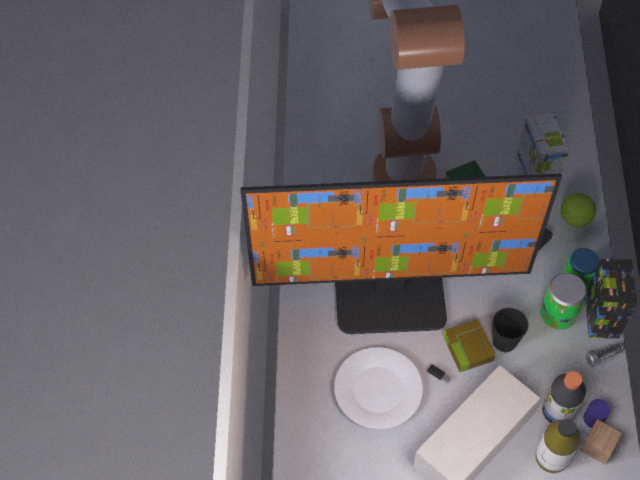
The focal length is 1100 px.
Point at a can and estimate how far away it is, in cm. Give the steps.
Location: (563, 301)
Opposite edges: (545, 294), (580, 307)
Apparent size = √((580 − 545)² + (307 − 294)²) = 37 px
Real size ≈ 7.2 cm
Distance = focal length × real size / apparent size = 1100 × 7.2 / 37 = 214.1 cm
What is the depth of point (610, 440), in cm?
203.0
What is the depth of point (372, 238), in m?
2.039
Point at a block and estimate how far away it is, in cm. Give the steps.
Location: (601, 442)
Opposite edges: (592, 457), (609, 426)
Apparent size = √((609 − 592)² + (457 − 426)²) = 35 px
Real size ≈ 6.8 cm
Distance = focal length × real size / apparent size = 1100 × 6.8 / 35 = 213.7 cm
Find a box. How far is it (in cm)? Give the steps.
Location: (469, 345)
Opposite edges: (459, 325), (478, 365)
Apparent size = √((478 − 459)² + (365 − 325)²) = 44 px
Real size ≈ 8.9 cm
Distance = focal length × real size / apparent size = 1100 × 8.9 / 44 = 222.5 cm
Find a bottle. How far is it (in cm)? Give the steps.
Location: (557, 445)
Opposite edges: (542, 437), (573, 452)
Apparent size = √((573 − 542)² + (452 − 437)²) = 34 px
Real size ≈ 6.0 cm
Distance = focal length × real size / apparent size = 1100 × 6.0 / 34 = 194.1 cm
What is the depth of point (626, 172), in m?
3.179
